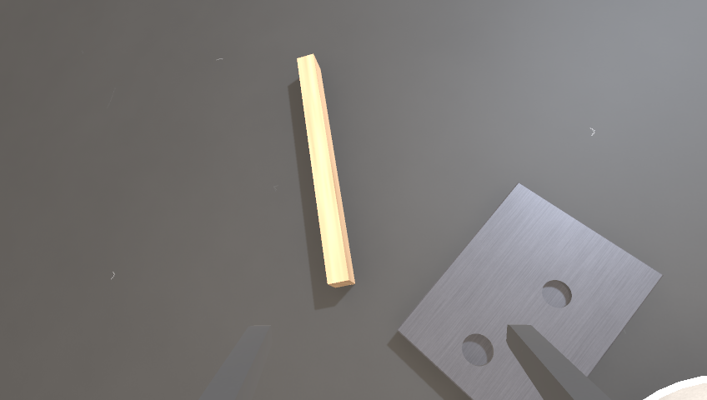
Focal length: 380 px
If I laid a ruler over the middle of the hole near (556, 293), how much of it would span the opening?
1.1 cm.
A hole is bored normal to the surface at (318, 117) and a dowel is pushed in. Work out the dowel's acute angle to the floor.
89 degrees.
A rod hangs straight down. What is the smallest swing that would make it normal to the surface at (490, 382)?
0 degrees.
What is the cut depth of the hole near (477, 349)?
0.4 cm.
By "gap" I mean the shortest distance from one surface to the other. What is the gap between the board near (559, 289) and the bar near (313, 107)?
2.9 cm.
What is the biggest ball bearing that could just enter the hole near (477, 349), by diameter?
1.2 cm.
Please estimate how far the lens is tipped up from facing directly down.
23 degrees.
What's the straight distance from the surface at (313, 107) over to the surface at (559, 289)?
14.4 cm.
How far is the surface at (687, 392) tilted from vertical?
31 degrees.
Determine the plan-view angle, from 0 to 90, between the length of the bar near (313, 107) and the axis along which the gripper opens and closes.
81 degrees.
